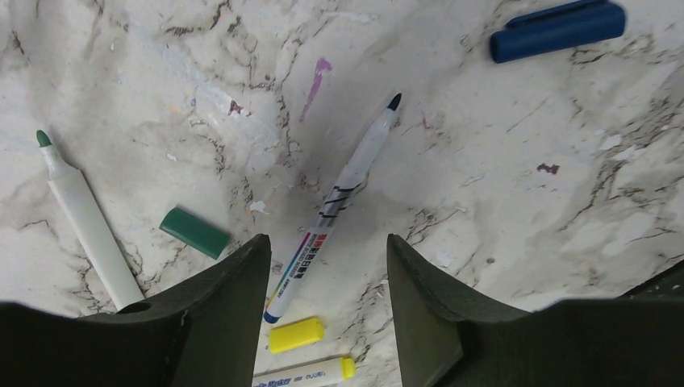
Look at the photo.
For the green cap at 189,229 to switch to the other side of the gripper, must it move right or left in the camera's view?

right

If a scanner read the photo column by column starting from the right, which would it reach first: the dark blue pen cap at 585,22 or the green cap at 189,229?

the dark blue pen cap

If the left side of the image is trimmed away right up to the gripper, is the dark blue pen cap at 585,22 removed?

no

